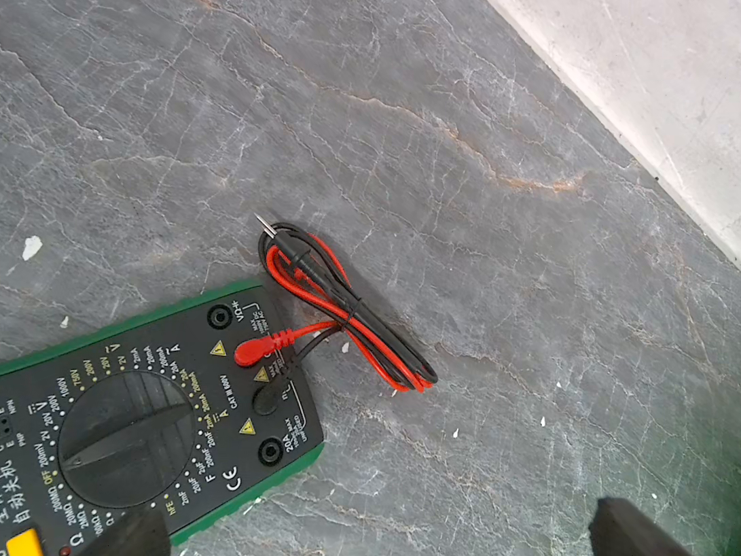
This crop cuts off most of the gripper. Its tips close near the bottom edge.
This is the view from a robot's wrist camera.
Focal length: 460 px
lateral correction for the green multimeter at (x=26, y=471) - left
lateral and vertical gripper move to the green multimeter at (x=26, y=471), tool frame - left by 11.9 cm and down by 3.6 cm
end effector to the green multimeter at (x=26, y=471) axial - 4.7 cm
